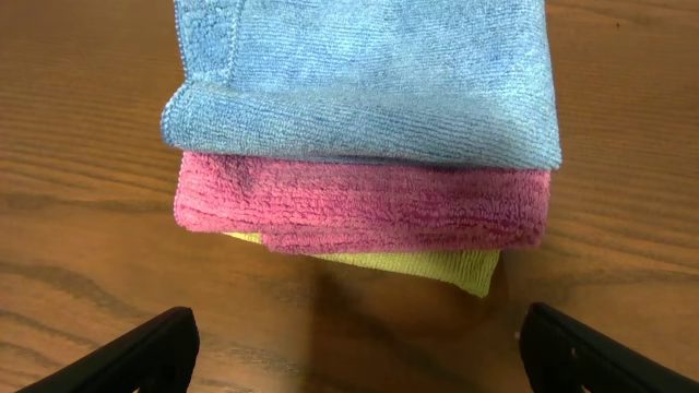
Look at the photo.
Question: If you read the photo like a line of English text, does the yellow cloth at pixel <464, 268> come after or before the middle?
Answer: after

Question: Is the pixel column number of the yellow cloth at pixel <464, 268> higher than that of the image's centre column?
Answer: yes

